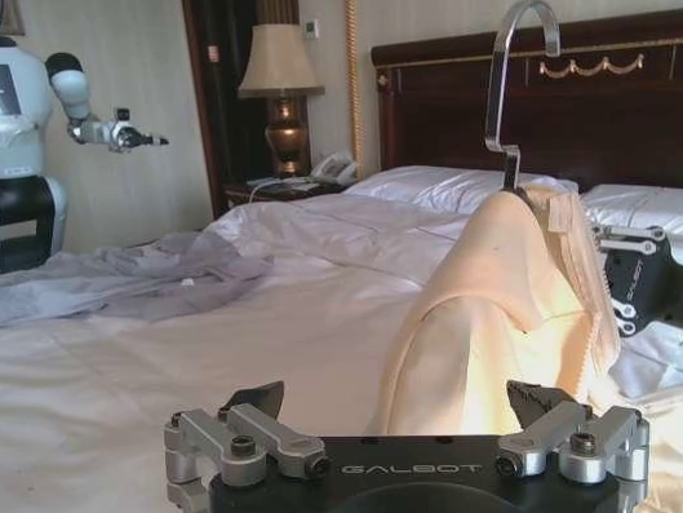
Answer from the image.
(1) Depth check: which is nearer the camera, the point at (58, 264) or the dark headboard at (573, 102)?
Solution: the point at (58, 264)
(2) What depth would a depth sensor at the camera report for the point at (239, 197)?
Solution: 2.51 m
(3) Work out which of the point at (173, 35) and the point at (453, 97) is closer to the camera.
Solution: the point at (453, 97)
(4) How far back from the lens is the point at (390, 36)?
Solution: 2.32 m
